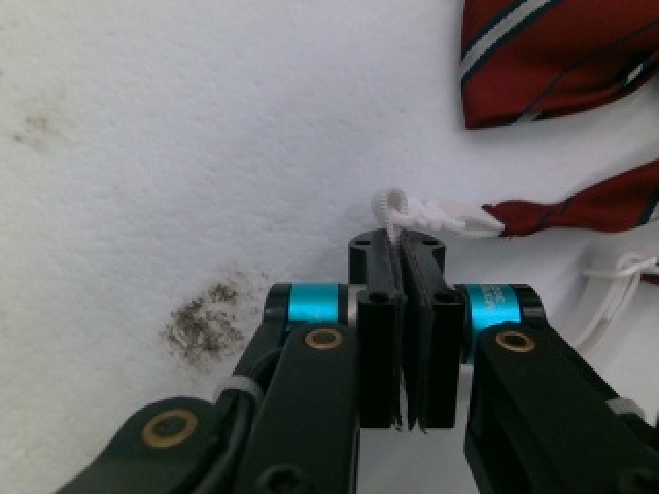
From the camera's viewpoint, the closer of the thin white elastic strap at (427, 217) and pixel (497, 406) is pixel (497, 406).
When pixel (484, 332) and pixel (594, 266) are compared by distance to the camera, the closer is pixel (484, 332).
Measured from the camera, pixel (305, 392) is 0.06 metres away.
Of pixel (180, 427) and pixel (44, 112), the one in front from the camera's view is pixel (180, 427).
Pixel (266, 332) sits 0.08 metres from the camera.
